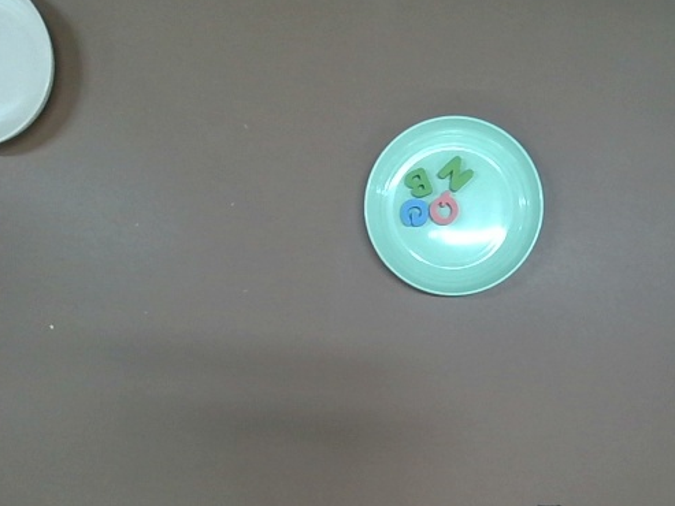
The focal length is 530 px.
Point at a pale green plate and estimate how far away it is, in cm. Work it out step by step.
Position in the image: (456, 246)
Edges: (364, 205), (542, 205)
Size in the image = 542 - 364 = 178 px
Actual size ≈ 19.8 cm
Depth = focal length × actual size / size in the image = 530 × 19.8 / 178 = 59.0 cm
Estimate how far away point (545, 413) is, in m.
0.616
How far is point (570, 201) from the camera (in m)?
0.604
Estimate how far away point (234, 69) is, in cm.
60.8
